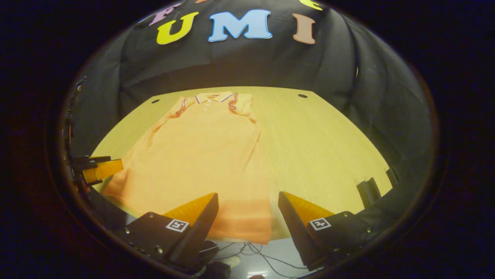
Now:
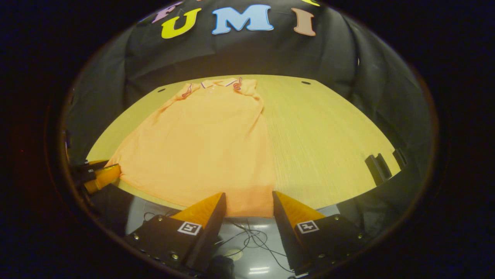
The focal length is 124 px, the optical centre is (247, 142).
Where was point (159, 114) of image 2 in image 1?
[153, 134]
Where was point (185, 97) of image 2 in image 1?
[178, 115]
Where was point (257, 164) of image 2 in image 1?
[252, 198]
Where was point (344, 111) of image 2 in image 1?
[341, 129]
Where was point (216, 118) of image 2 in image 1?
[211, 145]
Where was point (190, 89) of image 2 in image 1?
[184, 104]
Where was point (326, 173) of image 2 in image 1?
[317, 204]
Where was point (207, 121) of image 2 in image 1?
[202, 147]
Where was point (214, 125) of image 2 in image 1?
[209, 153]
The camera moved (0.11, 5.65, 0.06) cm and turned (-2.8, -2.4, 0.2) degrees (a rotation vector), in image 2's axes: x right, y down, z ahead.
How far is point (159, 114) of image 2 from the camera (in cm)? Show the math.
Same point in image 1: (153, 134)
Lens distortion: too large to triangulate
Depth ≈ 31.3 cm
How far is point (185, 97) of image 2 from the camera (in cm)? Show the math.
Same point in image 1: (178, 115)
Lens distortion: too large to triangulate
Depth ≈ 38.7 cm
